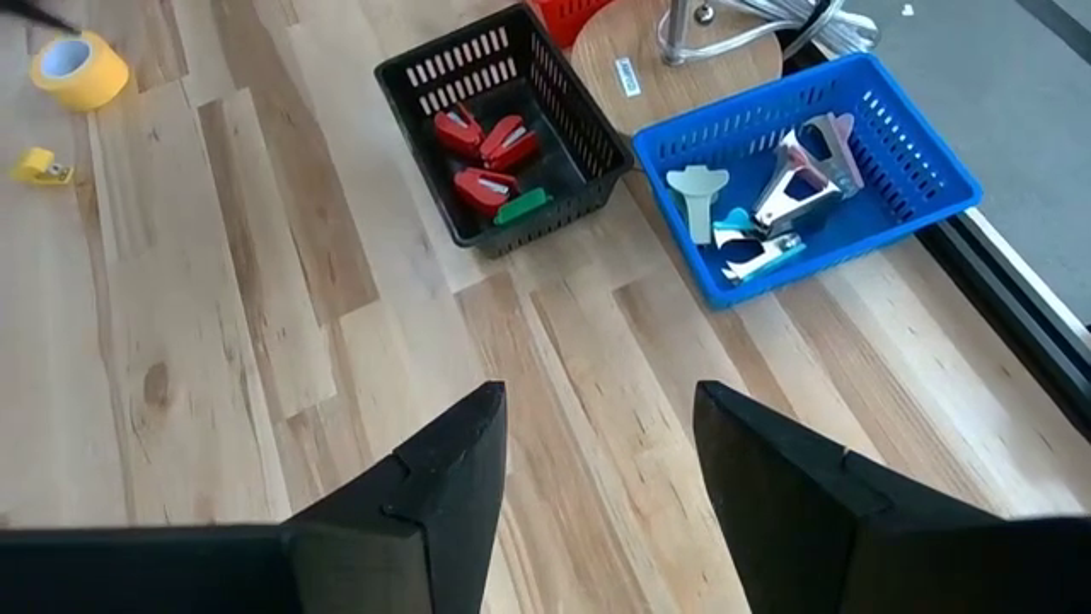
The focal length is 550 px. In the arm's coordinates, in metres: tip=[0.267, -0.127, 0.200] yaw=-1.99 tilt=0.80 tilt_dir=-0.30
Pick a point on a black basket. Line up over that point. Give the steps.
Black basket: pixel (486, 137)
Spot straight below the gripper: (621, 502)
Gap right in the image ≈ -0.082 m
Gap up in the image ≈ 0.239 m
Image right, in the arm's axes = (cos(yaw), sin(yaw)) = (cos(-1.99), sin(-1.99)) = (-0.407, -0.913)
Image up, in the arm's axes = (-sin(yaw), cos(yaw)) = (0.913, -0.407)
Move = gap right · image right + gap up · image up = -0.082 · (-0.407, -0.913) + 0.239 · (0.913, -0.407) = (0.252, -0.022) m
Goal = tip + move = (0.267, -0.127) + (0.252, -0.022) = (0.519, -0.149) m
Length of the move = √(0.252² + (-0.022)²) = 0.253 m
Lined up before the move (within 0.02 m)? 0.253 ≥ 0.02, so no
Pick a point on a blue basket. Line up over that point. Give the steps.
Blue basket: pixel (802, 171)
Spot straight below the gripper: (621, 502)
Gap right in the image ≈ 0.119 m
Gap up in the image ≈ 0.189 m
Image right, in the arm's axes = (cos(yaw), sin(yaw)) = (cos(-1.99), sin(-1.99)) = (-0.407, -0.913)
Image up, in the arm's axes = (-sin(yaw), cos(yaw)) = (0.913, -0.407)
Move = gap right · image right + gap up · image up = 0.119 · (-0.407, -0.913) + 0.189 · (0.913, -0.407) = (0.124, -0.186) m
Goal = tip + move = (0.267, -0.127) + (0.124, -0.186) = (0.391, -0.313) m
Length of the move = √(0.124² + (-0.186)²) = 0.224 m
Lined up before the move (within 0.02 m)? 0.224 ≥ 0.02, so no
